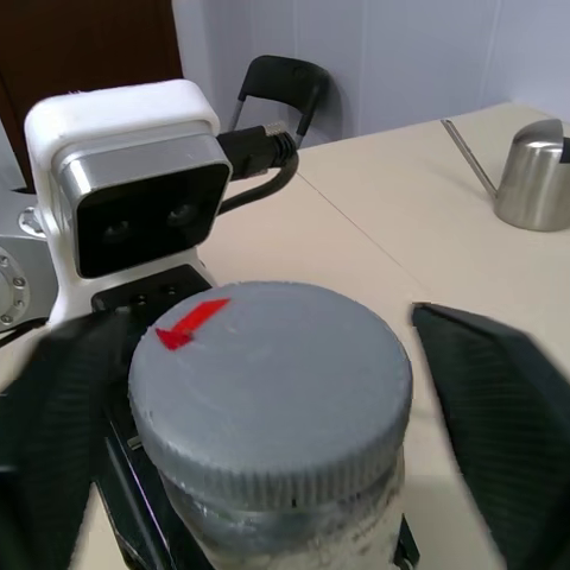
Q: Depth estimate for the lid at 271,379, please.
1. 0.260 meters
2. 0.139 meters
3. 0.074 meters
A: 3
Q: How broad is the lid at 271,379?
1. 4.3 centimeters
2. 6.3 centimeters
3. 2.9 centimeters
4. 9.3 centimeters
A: 1
